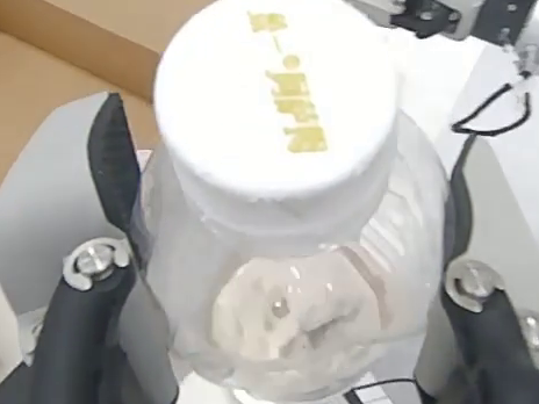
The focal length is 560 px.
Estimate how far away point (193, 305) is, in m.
0.103
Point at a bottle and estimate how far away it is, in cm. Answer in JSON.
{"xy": [290, 196], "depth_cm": 8.0}
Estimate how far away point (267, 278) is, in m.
0.099
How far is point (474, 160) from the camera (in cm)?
11.8
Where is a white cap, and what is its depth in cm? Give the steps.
Pixel: (275, 94)
Opposite edges: (156, 114), (394, 121)
Apparent span = sqrt((394 - 156)**2 + (121 - 114)**2) = 238 px
Actual span ~ 3.6 cm
Depth = focal length * actual span / apparent span = 560 * 3.6 / 238 = 8.5 cm
